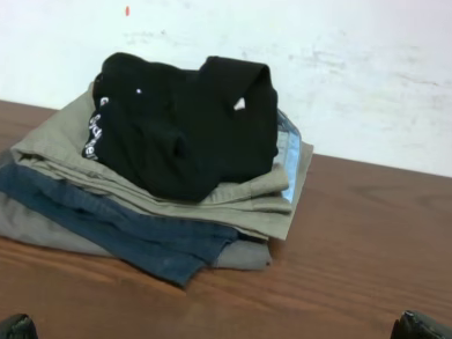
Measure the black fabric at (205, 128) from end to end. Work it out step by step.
True span ≈ 19.3 cm
Edges: (89, 124), (276, 131)
Span in the image = √((276 − 89)² + (131 − 124)²) = 187 px
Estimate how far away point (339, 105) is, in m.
0.564
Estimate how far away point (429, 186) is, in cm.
56.9
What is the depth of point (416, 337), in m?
0.085
